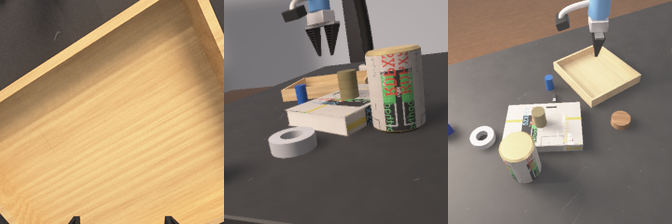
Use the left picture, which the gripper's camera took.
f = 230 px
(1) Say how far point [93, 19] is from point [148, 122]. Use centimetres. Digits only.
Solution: 9.4
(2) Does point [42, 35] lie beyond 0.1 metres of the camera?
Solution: Yes.
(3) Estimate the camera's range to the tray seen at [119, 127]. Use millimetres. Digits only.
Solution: 199
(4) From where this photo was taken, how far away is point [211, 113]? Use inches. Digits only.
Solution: 7.9
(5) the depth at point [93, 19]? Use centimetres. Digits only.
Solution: 17.6
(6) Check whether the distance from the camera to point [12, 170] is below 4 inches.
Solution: No.
